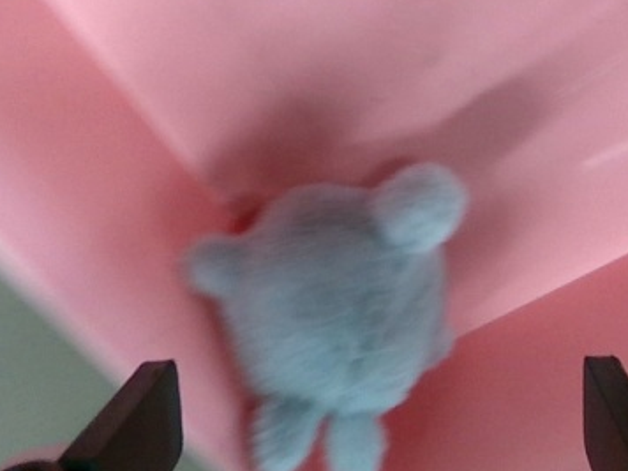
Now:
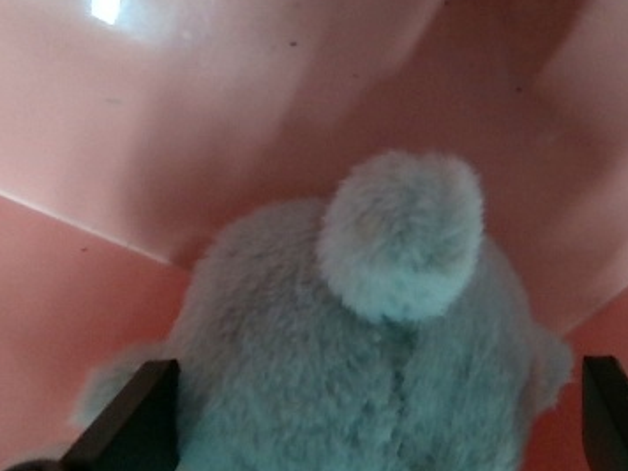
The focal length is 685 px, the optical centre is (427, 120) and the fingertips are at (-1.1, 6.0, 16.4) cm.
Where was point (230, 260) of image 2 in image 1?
[306, 198]
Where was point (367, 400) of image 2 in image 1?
[371, 286]
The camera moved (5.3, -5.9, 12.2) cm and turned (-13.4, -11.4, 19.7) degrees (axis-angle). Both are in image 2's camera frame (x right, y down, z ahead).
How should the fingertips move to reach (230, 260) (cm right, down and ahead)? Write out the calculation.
Match in image 1: (306, 198)
Lens distortion: small
Corrected for the turn = (306, 198) rotated by (13.4, 11.4, -19.7) degrees = (447, 52)
Shift in x = 447 - 230 = 217 px
Pixels from centre = 447 - 427 = 20 px
Depth = (focal length * move right - pixels from centre * move ahead) / shift = (685 * 5.3 - 20 * 12.2) / 217 = (3630.5 - 244) / 217 = 3386.5 / 217 = 15.6 cm
Right of the camera = (x - centre x) * depth / focal length = (230 - 427) * 15.6 / 685 = -4.5 cm
Down from the camera = (y - centre y) * depth / focal length = (260 - 120) * 15.6 / 685 = 3.2 cm
Offset = (right, down, depth) - fingertips = (-4.5, 3.2, 15.6) - (-1.1, 6.0, 16.4) = (-3.4, -2.8, -0.8) cm
Between the fingers? no
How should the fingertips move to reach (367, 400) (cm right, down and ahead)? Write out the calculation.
Match in image 1: (371, 286)
Lens distortion: small
Corrected for the turn = (371, 286) rotated by (13.4, 11.4, -19.7) degrees = (537, 112)
Shift in y = 112 - 400 = -288 px
Pixels from centre = 112 - 120 = -8 px
Depth = (focal length * move down - pixels from centre * move ahead) / shift = (685 * (-5.9) - (-8) * 12.2) / (-288) = (-4041.5 - (-97.6)) / (-288) = -3943.9 / (-288) = 13.7 cm
Right of the camera = (x - centre x) * depth / focal length = (367 - 427) * 13.7 / 685 = -1.2 cm
Down from the camera = (y - centre y) * depth / focal length = (400 - 120) * 13.7 / 685 = 5.6 cm
Offset = (right, down, depth) - fingertips = (-1.2, 5.6, 13.7) - (-1.1, 6.0, 16.4) = (-0.1, -0.4, -2.7) cm
Between the fingers? maybe
